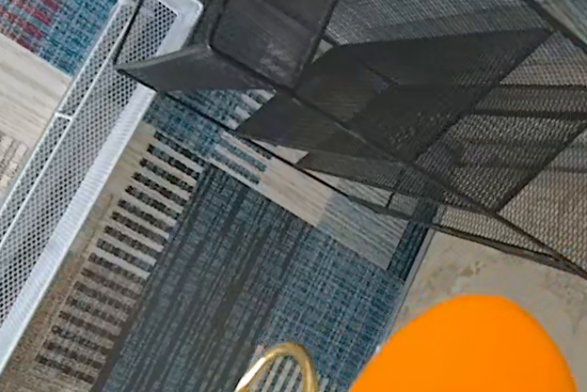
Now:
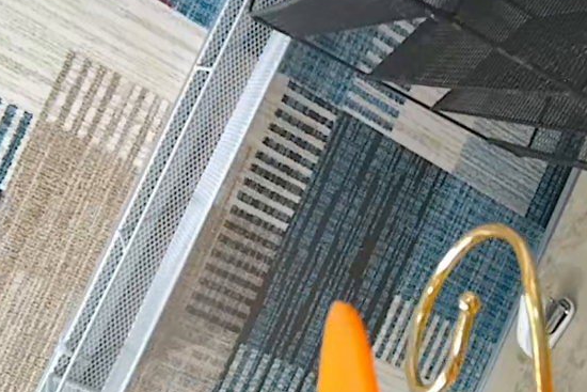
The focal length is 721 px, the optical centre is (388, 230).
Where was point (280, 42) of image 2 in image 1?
[145, 94]
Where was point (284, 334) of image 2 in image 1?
[141, 384]
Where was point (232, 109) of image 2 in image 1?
[93, 157]
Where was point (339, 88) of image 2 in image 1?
[207, 140]
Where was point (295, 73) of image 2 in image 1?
[161, 124]
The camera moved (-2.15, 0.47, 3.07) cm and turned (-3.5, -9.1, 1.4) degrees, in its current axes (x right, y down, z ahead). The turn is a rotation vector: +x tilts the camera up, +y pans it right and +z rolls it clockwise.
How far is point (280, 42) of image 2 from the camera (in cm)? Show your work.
Same point in image 1: (145, 94)
Lens distortion: small, but non-square pixels can throw off triangulation
Estimated depth ≈ 64.3 cm
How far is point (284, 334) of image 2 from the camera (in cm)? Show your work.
Same point in image 1: (141, 384)
Lens distortion: small, but non-square pixels can throw off triangulation
Estimated depth ≈ 77.7 cm
